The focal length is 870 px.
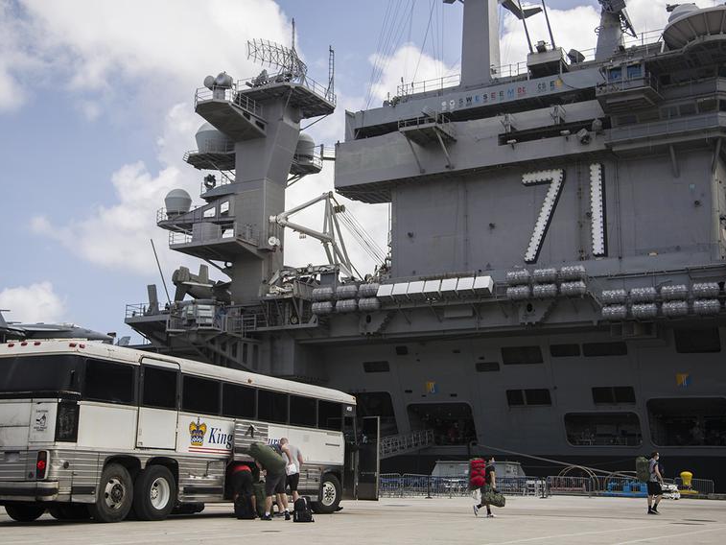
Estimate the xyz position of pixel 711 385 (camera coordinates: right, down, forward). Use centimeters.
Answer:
(1405, 455, 3490)

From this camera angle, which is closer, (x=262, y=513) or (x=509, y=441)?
(x=262, y=513)

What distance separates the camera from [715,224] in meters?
35.3

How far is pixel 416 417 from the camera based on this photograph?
42.6m

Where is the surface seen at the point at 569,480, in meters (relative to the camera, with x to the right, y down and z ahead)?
(8.76, 8.82, 36.84)

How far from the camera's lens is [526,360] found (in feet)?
126

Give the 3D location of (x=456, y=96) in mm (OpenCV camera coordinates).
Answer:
(4543, -8505, 41950)

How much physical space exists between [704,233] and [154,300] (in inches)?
1064

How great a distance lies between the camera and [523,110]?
40.9 metres

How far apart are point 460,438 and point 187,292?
1603 centimetres

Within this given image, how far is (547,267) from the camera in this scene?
118 ft

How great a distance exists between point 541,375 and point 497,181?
29.9 ft

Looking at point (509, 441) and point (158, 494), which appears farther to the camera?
point (509, 441)

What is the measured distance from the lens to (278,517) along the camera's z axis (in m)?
17.7

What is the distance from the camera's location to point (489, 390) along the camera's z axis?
3944 cm

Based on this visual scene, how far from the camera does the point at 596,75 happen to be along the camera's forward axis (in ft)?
126

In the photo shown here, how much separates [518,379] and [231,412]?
73.6 ft

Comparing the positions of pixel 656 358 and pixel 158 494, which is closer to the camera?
pixel 158 494

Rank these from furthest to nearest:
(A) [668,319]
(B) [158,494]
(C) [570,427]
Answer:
(C) [570,427]
(A) [668,319]
(B) [158,494]

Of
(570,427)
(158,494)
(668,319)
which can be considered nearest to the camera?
(158,494)

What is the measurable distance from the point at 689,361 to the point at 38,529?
92.7 feet

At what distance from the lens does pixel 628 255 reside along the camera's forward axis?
36248 mm

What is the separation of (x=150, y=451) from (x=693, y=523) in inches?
421
